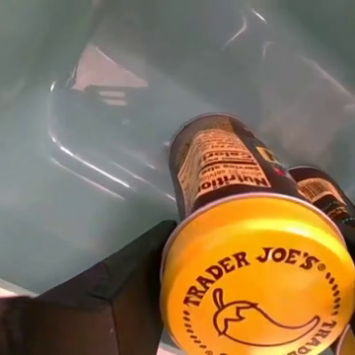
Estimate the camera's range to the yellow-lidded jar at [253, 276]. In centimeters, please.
7.3 centimeters.
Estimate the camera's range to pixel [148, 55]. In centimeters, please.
15.6 centimeters.
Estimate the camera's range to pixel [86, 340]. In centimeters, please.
5.2 centimeters.
